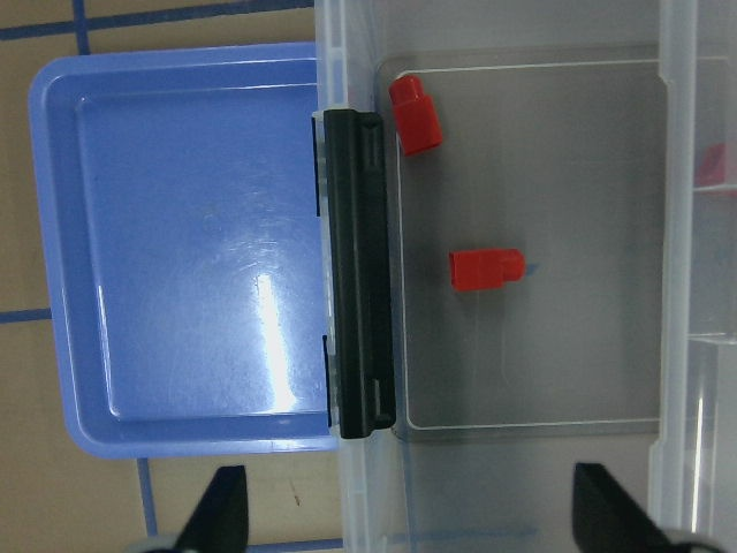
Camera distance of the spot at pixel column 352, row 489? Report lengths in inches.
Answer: 12.2 inches
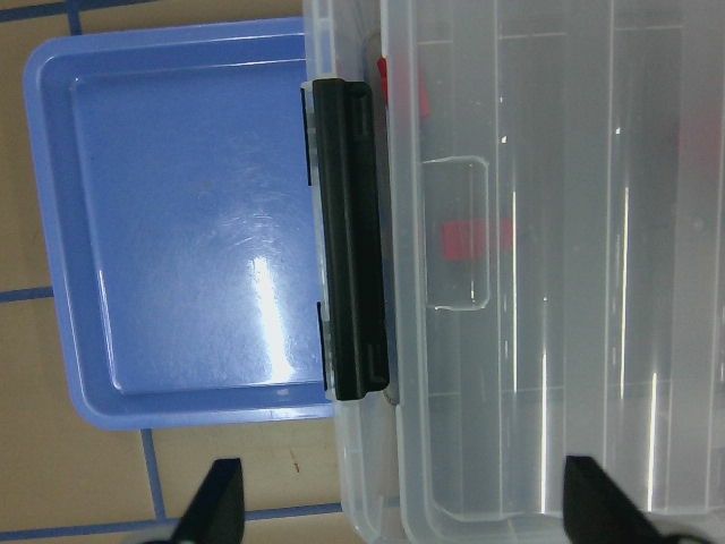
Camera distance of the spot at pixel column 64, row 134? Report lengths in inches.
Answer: 17.6 inches
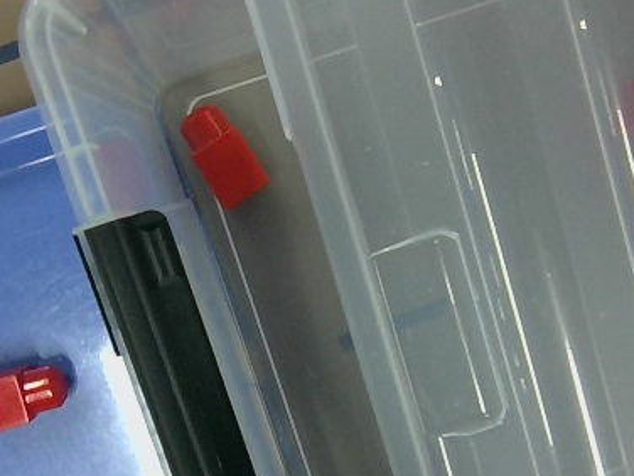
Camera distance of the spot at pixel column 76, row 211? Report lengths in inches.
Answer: 12.6 inches
